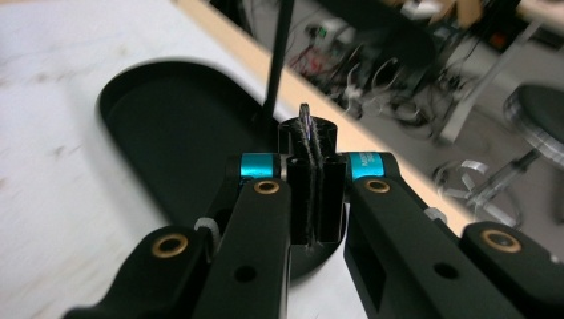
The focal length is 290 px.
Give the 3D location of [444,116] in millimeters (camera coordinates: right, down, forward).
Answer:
(902, -237, 1589)

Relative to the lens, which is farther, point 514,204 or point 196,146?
point 514,204

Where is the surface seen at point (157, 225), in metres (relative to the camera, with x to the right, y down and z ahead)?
(-0.107, 0.057, 0.250)

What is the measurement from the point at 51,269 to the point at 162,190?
9.8cm

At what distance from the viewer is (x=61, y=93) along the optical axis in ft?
1.07

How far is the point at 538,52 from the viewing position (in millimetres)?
1434

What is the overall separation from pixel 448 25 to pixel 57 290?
1732 millimetres

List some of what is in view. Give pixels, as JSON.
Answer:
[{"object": "thin dark strip", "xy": [306, 122]}]

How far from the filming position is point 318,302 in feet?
0.77

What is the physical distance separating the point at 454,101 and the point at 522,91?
966 millimetres

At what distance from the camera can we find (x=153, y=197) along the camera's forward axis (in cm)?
26.5

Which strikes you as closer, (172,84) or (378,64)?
(172,84)

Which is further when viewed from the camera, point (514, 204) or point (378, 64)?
point (378, 64)

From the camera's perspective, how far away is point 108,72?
362 mm

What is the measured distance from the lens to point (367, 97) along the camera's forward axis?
1566 millimetres

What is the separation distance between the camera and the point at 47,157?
272mm

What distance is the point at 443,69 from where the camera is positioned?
5.785 ft

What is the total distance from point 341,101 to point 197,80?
122.8 cm
